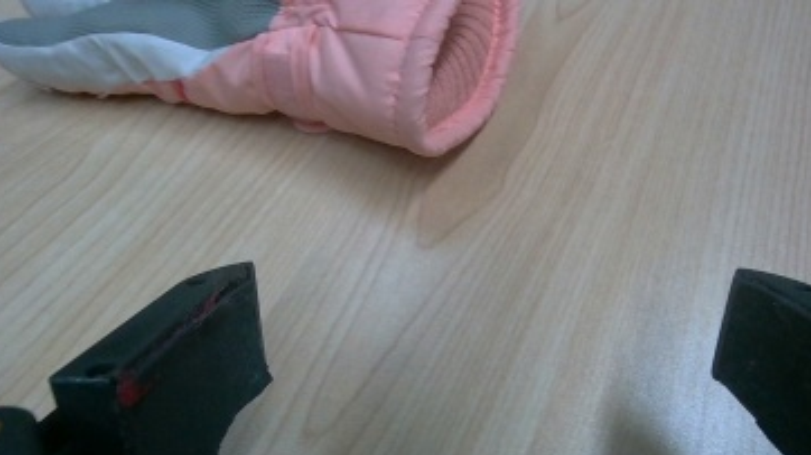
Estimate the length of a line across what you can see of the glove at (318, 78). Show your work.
True span ≈ 18.6 cm
Edge pixels: (21, 78), (505, 78)
Span in pixels = 505 − 21 = 484 px
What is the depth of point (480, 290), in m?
0.133
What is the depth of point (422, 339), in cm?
12.6
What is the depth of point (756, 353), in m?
0.081
